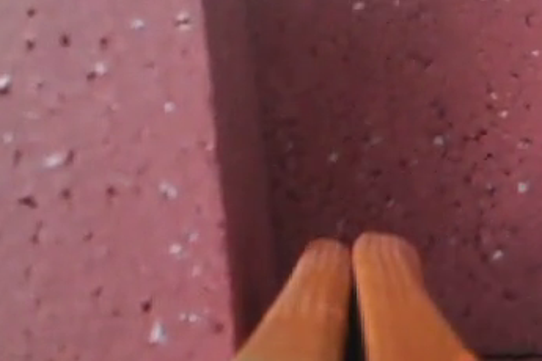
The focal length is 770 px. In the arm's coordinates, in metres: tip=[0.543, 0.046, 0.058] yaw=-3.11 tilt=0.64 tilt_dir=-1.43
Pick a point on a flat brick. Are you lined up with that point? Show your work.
Flat brick: at (534, 60)
Where the gripper would land if it went straight down: (366, 298)
Gap right in the picture ≈ 0.037 m
Gap up in the picture ≈ 0.050 m
Picture right, in the arm's axes = (cos(yaw), sin(yaw)) = (cos(-3.11), sin(-3.11)) = (-1.000, -0.032)
Picture up, in the arm's axes = (-sin(yaw), cos(yaw)) = (0.032, -1.000)
Move = gap right · picture right + gap up · picture up = 0.037 · (-1.000, -0.032) + 0.050 · (0.032, -1.000) = (-0.035, -0.051) m
New position = tip + move = (0.543, 0.046) + (-0.035, -0.051) = (0.508, -0.005) m
Length of the move = √((-0.035)² + (-0.051)²) = 0.062 m
Lined up (within 0.02 m)? 0.062 ≥ 0.02, so no
